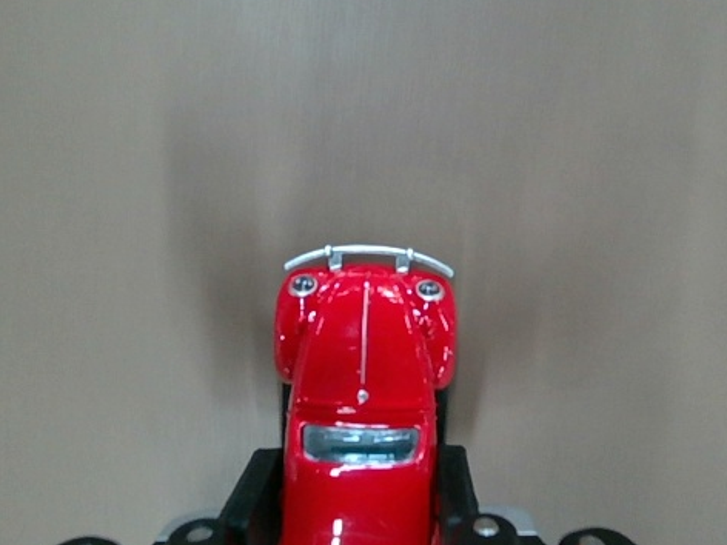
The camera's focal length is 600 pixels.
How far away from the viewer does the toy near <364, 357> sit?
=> Approximately 13.4 centimetres.
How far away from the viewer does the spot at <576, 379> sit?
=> Approximately 16.4 centimetres.
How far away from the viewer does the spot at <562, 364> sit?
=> Approximately 16.4 centimetres.
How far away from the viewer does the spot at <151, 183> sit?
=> Approximately 15.9 centimetres.
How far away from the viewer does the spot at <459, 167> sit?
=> Approximately 15.6 centimetres.
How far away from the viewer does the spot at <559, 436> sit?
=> Approximately 16.7 centimetres.
